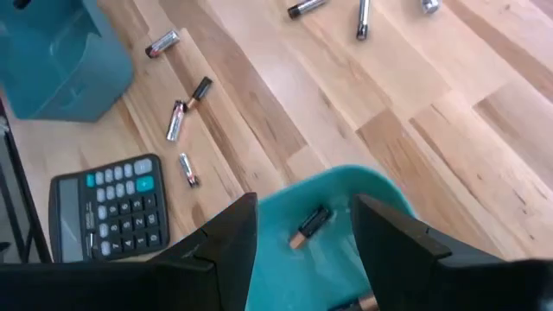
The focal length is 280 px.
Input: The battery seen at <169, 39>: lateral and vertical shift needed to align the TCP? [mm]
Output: left 159 millimeters, then up 71 millimeters
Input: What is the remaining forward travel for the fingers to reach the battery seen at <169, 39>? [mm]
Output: 303 millimeters
